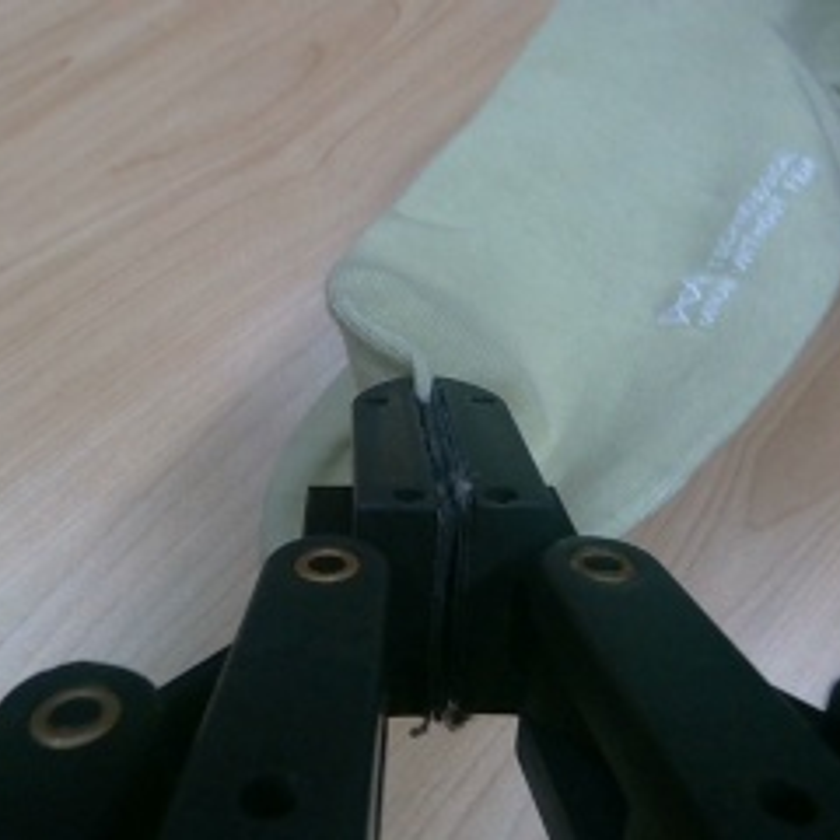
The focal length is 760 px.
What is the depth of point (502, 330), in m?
0.125
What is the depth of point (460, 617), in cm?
8.1
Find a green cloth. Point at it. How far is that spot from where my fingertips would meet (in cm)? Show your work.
Where the fingertips would meet: at (415, 471), depth ≈ 11.4 cm
Green cloth: at (593, 271), depth ≈ 13.1 cm
Ahead = object depth − fingertip depth = 13.1 − 11.4 = 1.7 cm
Right of the fingertips ≈ 3.2 cm
Down from the fingertips ≈ -3.3 cm
Total distance = √(ahead² + right² + down²) = √(1.7² + 3.2² + (-3.3)²) = 4.9 cm
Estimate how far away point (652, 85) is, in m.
0.148
